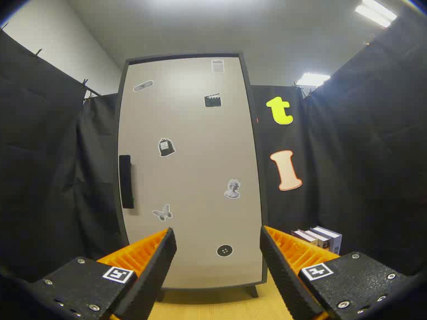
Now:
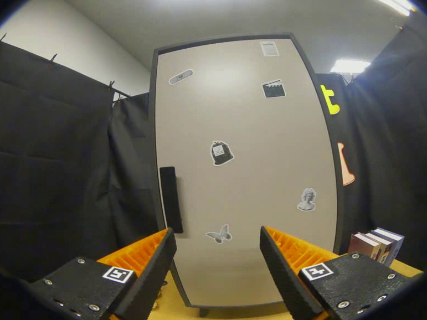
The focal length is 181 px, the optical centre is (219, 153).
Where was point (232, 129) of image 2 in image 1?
[177, 131]
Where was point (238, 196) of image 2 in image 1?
[177, 182]
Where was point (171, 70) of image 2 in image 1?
[137, 79]
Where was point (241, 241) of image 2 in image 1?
[179, 220]
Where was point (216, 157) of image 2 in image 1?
[162, 150]
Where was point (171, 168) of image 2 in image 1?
[128, 156]
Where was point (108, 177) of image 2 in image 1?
[74, 171]
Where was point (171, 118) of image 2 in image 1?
[132, 119]
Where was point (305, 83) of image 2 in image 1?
[241, 97]
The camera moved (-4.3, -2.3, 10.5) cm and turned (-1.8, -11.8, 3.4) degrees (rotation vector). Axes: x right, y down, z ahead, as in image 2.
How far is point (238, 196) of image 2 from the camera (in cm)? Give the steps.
In image 1: (177, 182)
Lens distortion: too large to triangulate
Estimated depth ~ 32.3 cm
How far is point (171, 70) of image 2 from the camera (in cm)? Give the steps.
In image 1: (137, 79)
Lens distortion: too large to triangulate
Estimated depth ~ 38.0 cm
